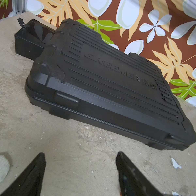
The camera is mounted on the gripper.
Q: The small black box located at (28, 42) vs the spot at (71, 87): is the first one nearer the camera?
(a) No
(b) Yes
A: (a) No
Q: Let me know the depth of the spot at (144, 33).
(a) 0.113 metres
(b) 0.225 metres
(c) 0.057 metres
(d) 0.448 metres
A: (d) 0.448 metres
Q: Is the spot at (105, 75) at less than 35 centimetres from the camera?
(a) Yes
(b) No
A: (a) Yes
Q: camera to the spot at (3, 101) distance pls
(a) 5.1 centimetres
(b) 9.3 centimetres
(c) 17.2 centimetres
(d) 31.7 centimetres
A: (c) 17.2 centimetres
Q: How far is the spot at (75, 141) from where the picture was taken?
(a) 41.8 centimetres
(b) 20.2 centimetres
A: (b) 20.2 centimetres
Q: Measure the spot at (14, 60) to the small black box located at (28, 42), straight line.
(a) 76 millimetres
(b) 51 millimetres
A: (b) 51 millimetres
